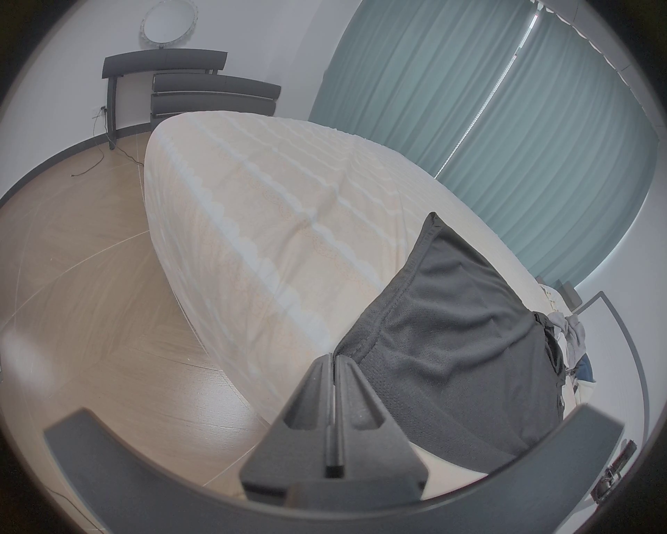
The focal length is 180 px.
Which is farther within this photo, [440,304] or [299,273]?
[440,304]

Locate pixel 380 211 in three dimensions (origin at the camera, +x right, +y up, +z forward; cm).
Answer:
(7.1, 8.4, 25.9)

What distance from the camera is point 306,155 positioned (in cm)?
29.8

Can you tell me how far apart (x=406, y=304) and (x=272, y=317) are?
0.12 meters

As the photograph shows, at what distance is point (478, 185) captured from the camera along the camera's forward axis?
1.19 meters

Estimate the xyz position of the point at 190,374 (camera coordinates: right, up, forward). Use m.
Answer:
(-0.346, -0.261, 0.326)

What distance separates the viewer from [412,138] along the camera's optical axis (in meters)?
1.36

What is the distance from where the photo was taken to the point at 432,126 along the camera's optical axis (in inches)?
47.60

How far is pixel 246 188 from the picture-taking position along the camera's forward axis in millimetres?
170

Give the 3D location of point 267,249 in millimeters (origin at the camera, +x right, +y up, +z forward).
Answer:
(-51, 14, 136)

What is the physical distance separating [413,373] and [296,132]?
0.53m

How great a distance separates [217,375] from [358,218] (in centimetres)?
47.4

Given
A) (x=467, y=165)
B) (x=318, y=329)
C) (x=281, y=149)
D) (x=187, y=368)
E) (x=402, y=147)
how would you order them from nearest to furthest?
(x=318, y=329)
(x=281, y=149)
(x=187, y=368)
(x=467, y=165)
(x=402, y=147)

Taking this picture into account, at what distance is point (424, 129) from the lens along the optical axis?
4.147 feet

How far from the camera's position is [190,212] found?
0.14 meters

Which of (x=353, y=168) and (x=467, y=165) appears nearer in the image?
(x=353, y=168)

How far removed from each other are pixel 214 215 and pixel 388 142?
1935mm

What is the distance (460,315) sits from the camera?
18.0cm

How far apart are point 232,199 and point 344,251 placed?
0.12 m

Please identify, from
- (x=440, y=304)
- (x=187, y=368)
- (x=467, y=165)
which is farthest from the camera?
(x=467, y=165)

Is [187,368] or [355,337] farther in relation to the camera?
[187,368]

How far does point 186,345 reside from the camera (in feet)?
1.18

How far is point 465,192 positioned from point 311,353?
179.7 centimetres
